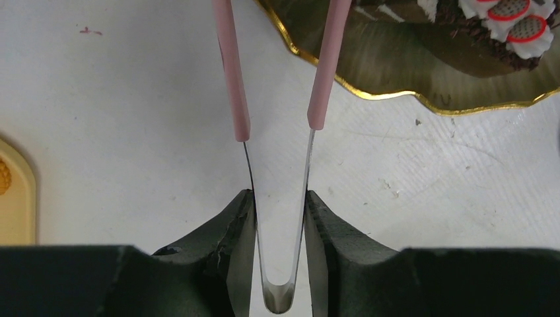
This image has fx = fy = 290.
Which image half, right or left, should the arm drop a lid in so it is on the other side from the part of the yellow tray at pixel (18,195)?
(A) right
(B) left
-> A
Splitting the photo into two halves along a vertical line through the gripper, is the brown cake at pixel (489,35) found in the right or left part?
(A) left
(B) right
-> B
